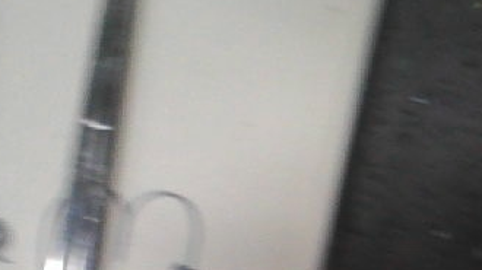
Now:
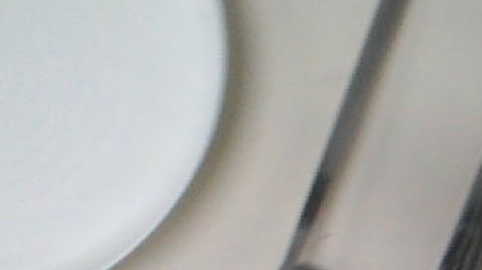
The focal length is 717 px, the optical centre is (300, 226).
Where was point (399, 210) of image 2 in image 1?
[12, 120]
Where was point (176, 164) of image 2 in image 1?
out of view
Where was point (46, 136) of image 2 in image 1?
out of view
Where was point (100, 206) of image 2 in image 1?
out of view
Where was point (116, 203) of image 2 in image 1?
out of view
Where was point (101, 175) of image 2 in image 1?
out of view
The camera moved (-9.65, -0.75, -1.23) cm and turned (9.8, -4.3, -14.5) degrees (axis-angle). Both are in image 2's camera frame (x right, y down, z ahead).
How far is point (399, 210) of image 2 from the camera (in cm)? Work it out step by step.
In image 1: (12, 120)
Lens distortion: small
Without the rotation = (12, 120) rotated by (-9.8, 4.3, 14.5) degrees = (96, 184)
Parallax in x = 96 − 399 = -303 px
Pixels from centre = 96 − 300 = -204 px
Depth = (focal length × move right − pixels from centre × move ahead) ÷ parallax = (717 × (-9.65) − (-204) × (-1.23)) ÷ (-303) = (-6919.05 − 250.92) ÷ (-303) = -7169.97 ÷ (-303) = 23.7 cm
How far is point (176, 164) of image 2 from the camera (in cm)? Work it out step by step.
In image 1: out of view, so can't triangulate
Estimated depth ≈ 23.2 cm
